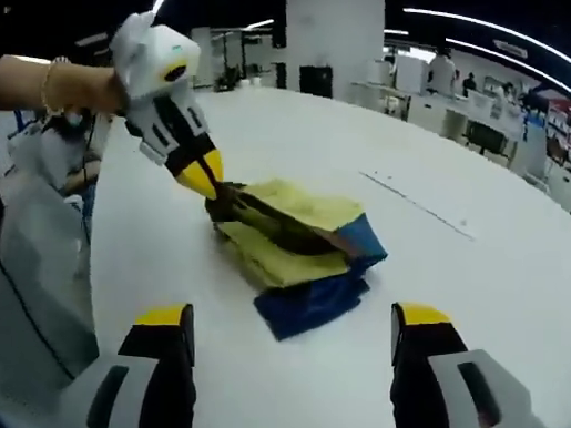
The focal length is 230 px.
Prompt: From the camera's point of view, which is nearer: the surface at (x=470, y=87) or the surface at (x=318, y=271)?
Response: surface at (x=318, y=271)

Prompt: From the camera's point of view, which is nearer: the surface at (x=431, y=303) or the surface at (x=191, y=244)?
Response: surface at (x=431, y=303)

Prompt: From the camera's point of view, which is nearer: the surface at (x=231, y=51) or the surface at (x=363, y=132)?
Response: surface at (x=363, y=132)

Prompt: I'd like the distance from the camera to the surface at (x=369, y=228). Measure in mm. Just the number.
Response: 275

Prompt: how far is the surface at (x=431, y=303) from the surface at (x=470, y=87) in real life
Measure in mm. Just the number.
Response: 6429

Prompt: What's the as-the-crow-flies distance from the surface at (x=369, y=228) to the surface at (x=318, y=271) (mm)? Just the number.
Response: 83

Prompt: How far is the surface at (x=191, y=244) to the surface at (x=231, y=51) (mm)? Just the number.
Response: 6123

